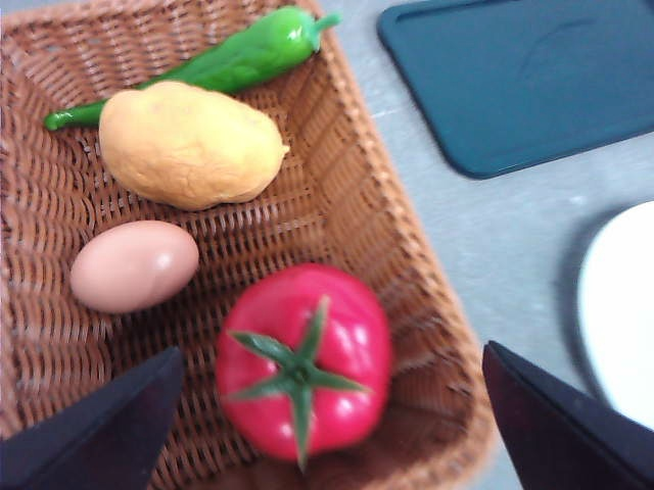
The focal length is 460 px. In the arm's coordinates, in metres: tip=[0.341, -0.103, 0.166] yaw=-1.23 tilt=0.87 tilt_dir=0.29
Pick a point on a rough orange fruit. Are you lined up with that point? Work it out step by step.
Rough orange fruit: pixel (191, 145)
Where the gripper would land if lowered straight down: (327, 403)
Error right in the image ≈ -0.068 m
Error up in the image ≈ 0.122 m
Image right, in the arm's axes = (cos(yaw), sin(yaw)) = (cos(-1.23), sin(-1.23)) = (0.334, -0.942)
Image up, in the arm's axes = (-sin(yaw), cos(yaw)) = (0.942, 0.334)
Move = error right * image right + error up * image up = -0.068 * (0.334, -0.942) + 0.122 * (0.942, 0.334) = (0.092, 0.105) m
Target = tip + move = (0.341, -0.103) + (0.092, 0.105) = (0.433, 0.002) m
Distance to move = sqrt(0.092^2 + 0.105^2) = 0.140 m
Lined up (within 0.02 m)? 0.140 >= 0.02, so no
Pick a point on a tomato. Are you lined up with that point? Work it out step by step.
Tomato: pixel (304, 360)
Where the gripper would land if lowered straight down: (327, 403)
Error right in the image ≈ -0.010 m
Error up in the image ≈ 0.015 m
Image right, in the arm's axes = (cos(yaw), sin(yaw)) = (cos(-1.23), sin(-1.23)) = (0.334, -0.942)
Image up, in the arm's axes = (-sin(yaw), cos(yaw)) = (0.942, 0.334)
Move = error right * image right + error up * image up = -0.010 * (0.334, -0.942) + 0.015 * (0.942, 0.334) = (0.011, 0.014) m
Target = tip + move = (0.341, -0.103) + (0.011, 0.014) = (0.352, -0.089) m
Distance to move = sqrt(0.011^2 + 0.014^2) = 0.018 m
Lined up (within 0.02 m)? 0.018 < 0.02, so yes
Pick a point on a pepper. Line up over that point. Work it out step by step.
Pepper: pixel (225, 62)
Where the gripper would land if lowered straight down: (327, 403)
Error right in the image ≈ -0.061 m
Error up in the image ≈ 0.193 m
Image right, in the arm's axes = (cos(yaw), sin(yaw)) = (cos(-1.23), sin(-1.23)) = (0.334, -0.942)
Image up, in the arm's axes = (-sin(yaw), cos(yaw)) = (0.942, 0.334)
Move = error right * image right + error up * image up = -0.061 * (0.334, -0.942) + 0.193 * (0.942, 0.334) = (0.161, 0.122) m
Target = tip + move = (0.341, -0.103) + (0.161, 0.122) = (0.502, 0.019) m
Distance to move = sqrt(0.161^2 + 0.122^2) = 0.202 m
Lined up before moving (within 0.02 m)? 0.202 >= 0.02, so no
